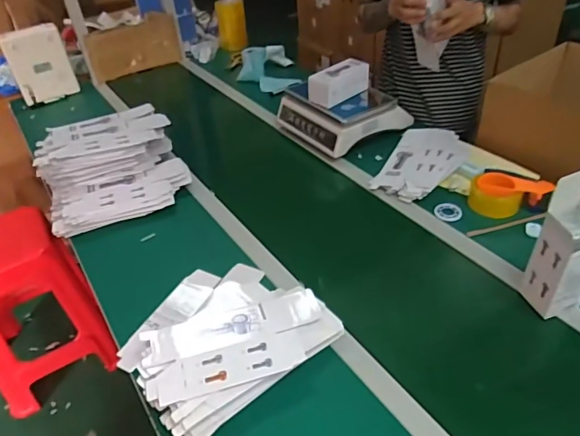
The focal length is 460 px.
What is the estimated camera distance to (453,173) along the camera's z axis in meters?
1.101

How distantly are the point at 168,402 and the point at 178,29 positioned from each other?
5.041 ft

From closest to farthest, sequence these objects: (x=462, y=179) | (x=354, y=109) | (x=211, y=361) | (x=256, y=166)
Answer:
(x=211, y=361) < (x=462, y=179) < (x=354, y=109) < (x=256, y=166)

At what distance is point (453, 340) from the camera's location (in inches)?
30.67

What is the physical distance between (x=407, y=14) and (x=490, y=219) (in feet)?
1.639

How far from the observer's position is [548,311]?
0.772 metres

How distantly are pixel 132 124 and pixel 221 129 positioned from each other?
829mm

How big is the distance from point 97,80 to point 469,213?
1.437m

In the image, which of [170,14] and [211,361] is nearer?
[211,361]

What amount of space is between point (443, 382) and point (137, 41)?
1.616 m

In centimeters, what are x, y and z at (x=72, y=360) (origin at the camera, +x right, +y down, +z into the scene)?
(-74.3, 48.5, 157.7)

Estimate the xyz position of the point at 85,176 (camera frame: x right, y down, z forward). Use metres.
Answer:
(-0.496, -0.100, 1.122)

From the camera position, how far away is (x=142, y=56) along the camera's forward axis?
1810 mm

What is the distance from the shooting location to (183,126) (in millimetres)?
2021

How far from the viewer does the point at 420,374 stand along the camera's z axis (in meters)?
0.814

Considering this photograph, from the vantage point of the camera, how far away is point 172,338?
0.746m

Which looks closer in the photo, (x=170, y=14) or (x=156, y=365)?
(x=156, y=365)

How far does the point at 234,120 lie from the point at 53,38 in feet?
2.411

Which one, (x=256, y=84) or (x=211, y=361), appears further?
(x=256, y=84)

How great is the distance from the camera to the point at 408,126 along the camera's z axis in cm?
126.3

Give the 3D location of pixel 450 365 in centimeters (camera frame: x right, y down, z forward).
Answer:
(27.0, 24.8, 77.6)

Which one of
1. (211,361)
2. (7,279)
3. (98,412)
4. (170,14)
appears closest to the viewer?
(211,361)

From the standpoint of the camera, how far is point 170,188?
1.113 meters
